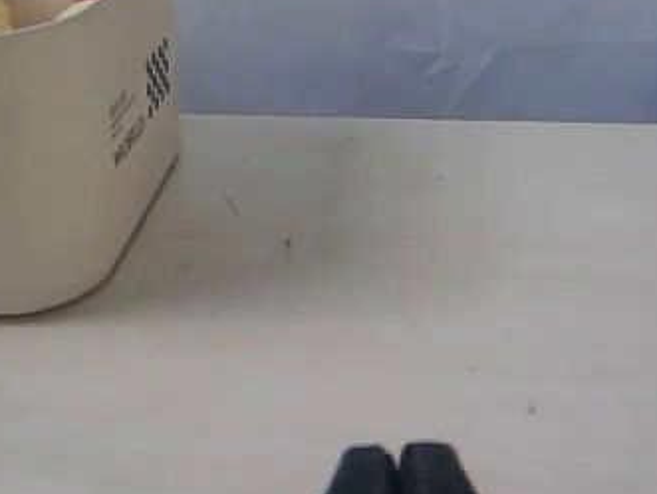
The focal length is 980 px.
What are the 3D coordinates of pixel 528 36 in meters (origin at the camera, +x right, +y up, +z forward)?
(0.159, 0.167, 0.769)

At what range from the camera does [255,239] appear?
55.2 centimetres

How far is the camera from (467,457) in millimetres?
394

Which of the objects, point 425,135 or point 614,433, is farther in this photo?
point 425,135

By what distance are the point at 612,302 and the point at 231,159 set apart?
0.272 m

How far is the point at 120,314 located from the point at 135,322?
0.011 meters

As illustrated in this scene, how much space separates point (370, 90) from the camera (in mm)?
813

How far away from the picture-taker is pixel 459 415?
0.416 metres

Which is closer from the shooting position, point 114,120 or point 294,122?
point 114,120

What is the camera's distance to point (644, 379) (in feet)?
1.416

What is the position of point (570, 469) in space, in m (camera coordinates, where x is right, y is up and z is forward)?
(0.097, -0.089, 0.386)

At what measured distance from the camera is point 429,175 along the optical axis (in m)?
0.613

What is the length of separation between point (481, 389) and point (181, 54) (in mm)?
486

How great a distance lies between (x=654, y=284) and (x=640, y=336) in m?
0.047

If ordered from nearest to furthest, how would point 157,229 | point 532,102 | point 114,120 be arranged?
point 114,120 → point 157,229 → point 532,102

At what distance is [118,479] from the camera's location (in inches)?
15.42

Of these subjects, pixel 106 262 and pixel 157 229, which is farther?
pixel 157 229

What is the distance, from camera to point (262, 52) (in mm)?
808

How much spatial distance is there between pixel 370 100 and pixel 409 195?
245 millimetres

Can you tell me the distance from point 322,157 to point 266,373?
227 mm

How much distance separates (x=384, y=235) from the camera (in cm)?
55.2

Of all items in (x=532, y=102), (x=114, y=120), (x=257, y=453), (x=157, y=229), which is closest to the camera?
(x=257, y=453)

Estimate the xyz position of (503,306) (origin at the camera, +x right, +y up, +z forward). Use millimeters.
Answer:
(88, -30, 486)
